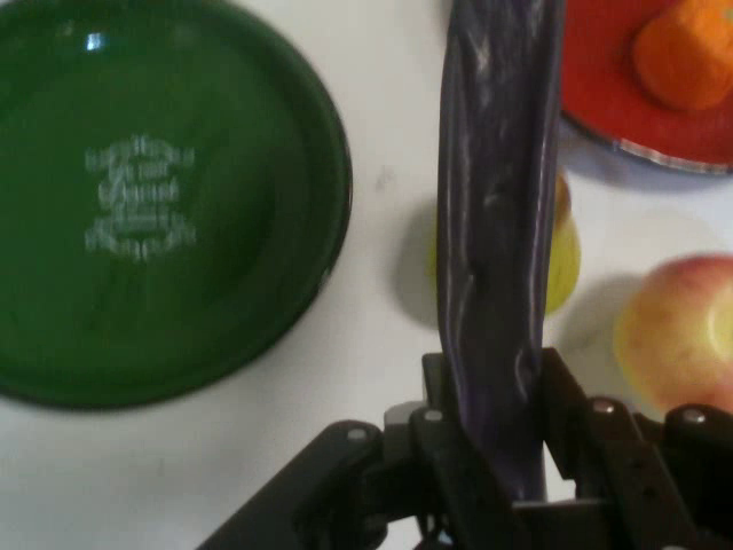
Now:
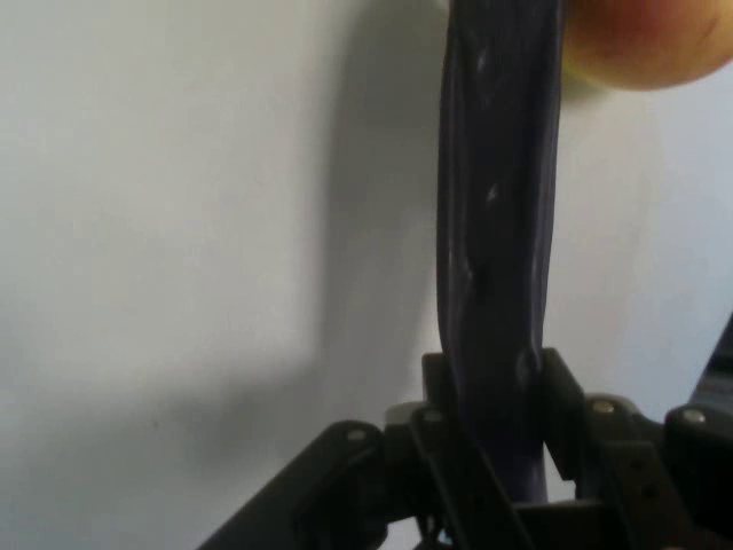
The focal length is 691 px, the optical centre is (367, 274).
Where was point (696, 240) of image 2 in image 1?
out of view
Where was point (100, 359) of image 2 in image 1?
out of view
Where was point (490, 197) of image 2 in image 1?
moved
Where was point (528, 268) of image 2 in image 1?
moved
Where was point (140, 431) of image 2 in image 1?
out of view
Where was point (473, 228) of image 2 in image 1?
moved
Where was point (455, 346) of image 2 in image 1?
moved
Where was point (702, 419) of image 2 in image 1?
on the gripper
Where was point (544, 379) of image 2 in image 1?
on the gripper
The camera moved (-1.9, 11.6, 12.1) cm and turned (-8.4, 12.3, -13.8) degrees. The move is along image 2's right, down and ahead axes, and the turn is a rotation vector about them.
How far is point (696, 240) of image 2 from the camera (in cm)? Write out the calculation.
Same point in image 1: out of view, so can't triangulate
Estimated depth ≈ 30.0 cm
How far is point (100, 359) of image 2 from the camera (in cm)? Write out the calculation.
Same point in image 1: out of view, so can't triangulate
Estimated depth ≈ 21.7 cm
